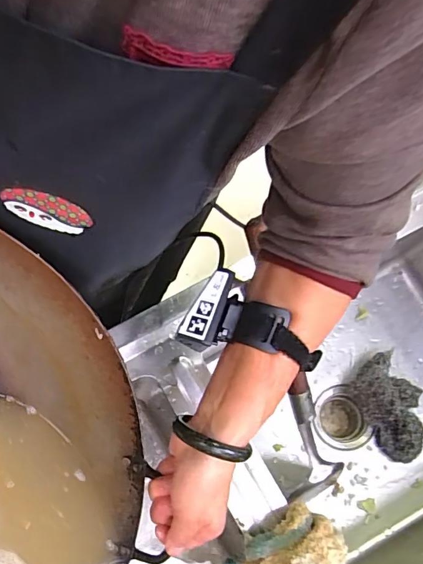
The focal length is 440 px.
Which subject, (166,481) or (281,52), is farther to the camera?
(166,481)

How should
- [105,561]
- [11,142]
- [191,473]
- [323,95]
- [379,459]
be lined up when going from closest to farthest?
[323,95] → [11,142] → [191,473] → [105,561] → [379,459]

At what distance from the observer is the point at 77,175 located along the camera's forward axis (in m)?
0.28

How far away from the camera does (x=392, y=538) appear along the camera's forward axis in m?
0.76

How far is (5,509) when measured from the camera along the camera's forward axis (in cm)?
36.2

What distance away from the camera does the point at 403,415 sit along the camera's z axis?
80.2cm

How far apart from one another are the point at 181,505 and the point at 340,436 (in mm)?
597

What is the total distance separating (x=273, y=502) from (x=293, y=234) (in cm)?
30.8

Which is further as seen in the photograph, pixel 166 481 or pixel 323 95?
pixel 166 481

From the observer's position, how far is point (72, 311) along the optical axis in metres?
0.35

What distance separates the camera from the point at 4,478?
1.225 feet

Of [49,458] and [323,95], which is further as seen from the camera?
[49,458]

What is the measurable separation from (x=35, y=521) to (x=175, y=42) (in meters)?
0.39

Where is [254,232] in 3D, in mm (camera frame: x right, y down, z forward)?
(38, -41, 520)

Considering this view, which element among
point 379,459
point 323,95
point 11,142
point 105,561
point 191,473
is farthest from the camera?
point 379,459

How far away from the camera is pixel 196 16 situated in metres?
0.20

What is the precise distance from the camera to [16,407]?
405 mm

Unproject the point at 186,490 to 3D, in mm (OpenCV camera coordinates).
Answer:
(-20, 166, 322)

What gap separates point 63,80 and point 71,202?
3.41 inches

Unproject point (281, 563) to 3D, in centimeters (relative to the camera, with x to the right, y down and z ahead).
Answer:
(7.0, 28.1, 40.5)

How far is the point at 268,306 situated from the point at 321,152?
0.13 m

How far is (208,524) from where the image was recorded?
32.7 centimetres

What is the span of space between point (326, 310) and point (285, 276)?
0.04 metres
